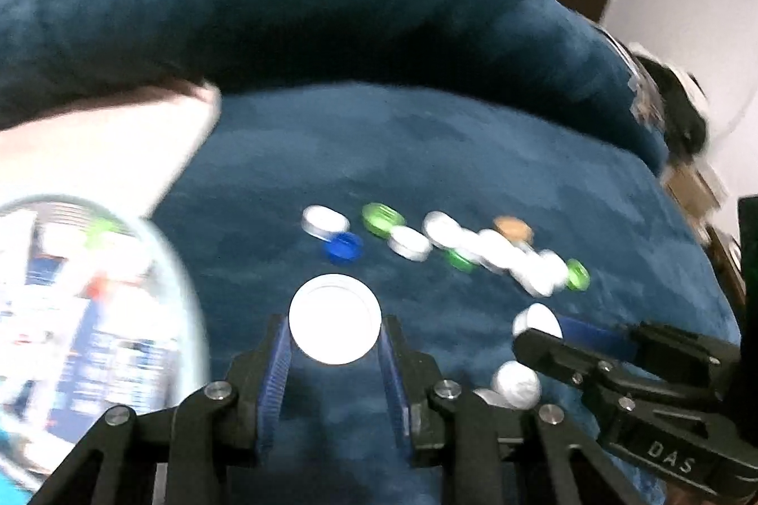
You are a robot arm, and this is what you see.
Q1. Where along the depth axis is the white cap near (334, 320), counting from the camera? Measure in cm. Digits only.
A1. 11.9

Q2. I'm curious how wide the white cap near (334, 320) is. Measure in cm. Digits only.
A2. 3.3

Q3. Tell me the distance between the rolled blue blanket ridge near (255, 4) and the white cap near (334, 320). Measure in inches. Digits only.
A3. 16.2

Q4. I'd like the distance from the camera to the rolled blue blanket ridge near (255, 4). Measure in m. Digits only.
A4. 0.355

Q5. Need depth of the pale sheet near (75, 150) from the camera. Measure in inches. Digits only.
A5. 13.0

